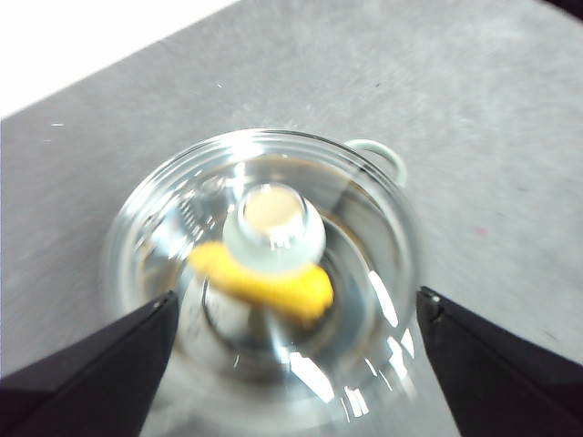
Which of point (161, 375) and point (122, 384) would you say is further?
point (161, 375)

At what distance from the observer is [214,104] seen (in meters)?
0.586

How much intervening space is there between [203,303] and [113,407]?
27.7 centimetres

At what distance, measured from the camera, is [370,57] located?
64.9 cm

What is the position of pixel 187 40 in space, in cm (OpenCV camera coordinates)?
(-17.4, -28.0, 65.1)

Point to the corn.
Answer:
[263,280]

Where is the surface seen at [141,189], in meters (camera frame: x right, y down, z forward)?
(-0.130, -0.024, 0.344)

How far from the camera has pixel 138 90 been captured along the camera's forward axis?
0.594m

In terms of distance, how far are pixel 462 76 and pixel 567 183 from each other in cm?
21.8

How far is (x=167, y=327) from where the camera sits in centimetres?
11.9

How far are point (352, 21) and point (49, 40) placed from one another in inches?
17.77

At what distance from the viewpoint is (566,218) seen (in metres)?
0.509

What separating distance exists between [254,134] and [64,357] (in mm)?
309

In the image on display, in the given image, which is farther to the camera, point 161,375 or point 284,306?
point 284,306

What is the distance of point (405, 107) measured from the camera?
1.957 feet

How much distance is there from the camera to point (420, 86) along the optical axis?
0.620m

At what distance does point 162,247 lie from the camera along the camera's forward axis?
347mm
